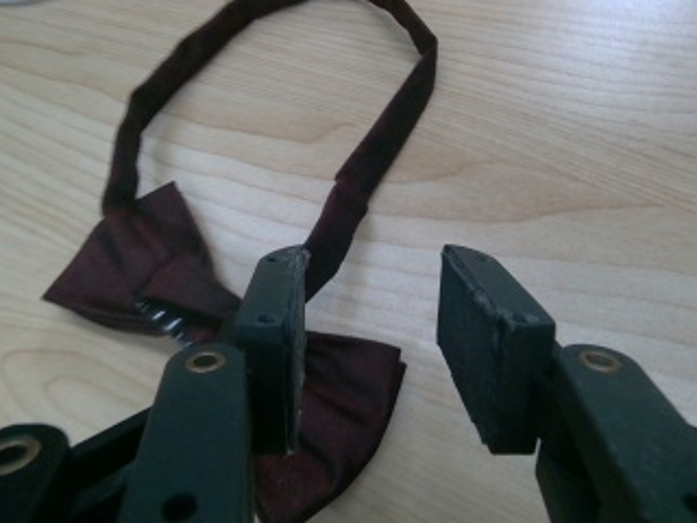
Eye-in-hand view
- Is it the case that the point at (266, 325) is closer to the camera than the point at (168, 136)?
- Yes.
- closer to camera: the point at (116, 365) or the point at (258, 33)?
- The point at (116, 365).
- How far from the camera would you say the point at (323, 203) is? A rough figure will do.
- 17cm.
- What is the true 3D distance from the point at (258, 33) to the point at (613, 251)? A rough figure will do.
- 16cm.
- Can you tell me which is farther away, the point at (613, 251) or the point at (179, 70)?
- The point at (179, 70).
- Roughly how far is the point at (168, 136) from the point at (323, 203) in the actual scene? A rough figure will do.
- 7cm.
